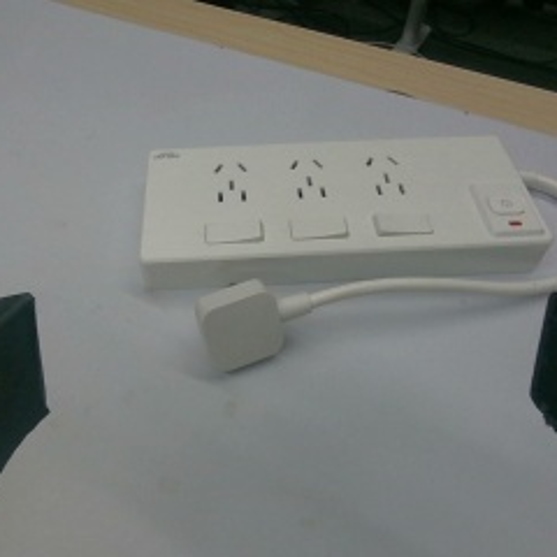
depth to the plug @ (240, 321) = 8.9 in.
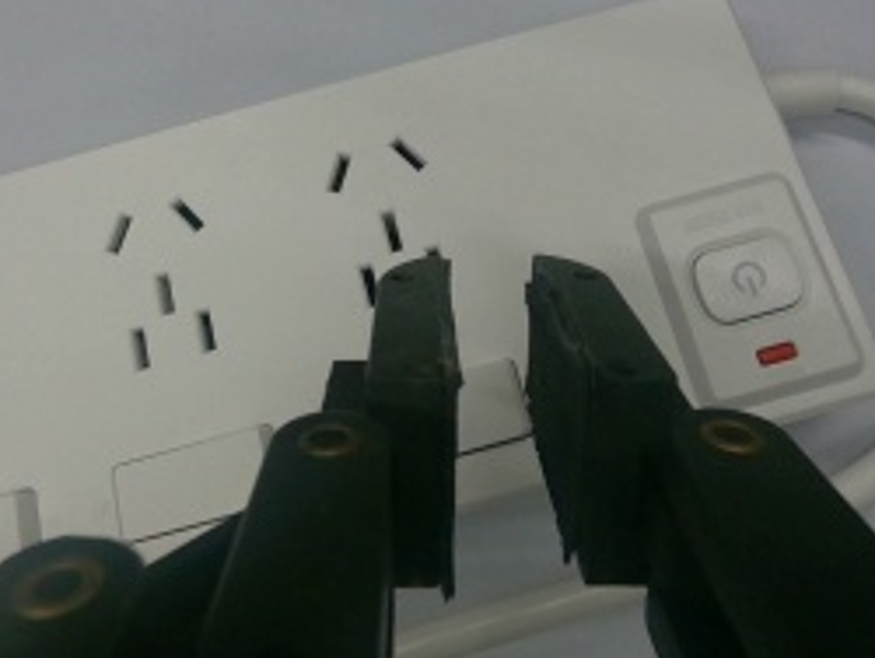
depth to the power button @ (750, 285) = 5.2 in.
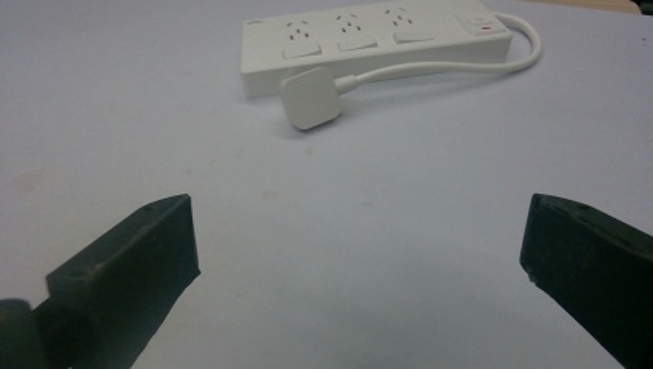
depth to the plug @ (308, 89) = 8.8 in.
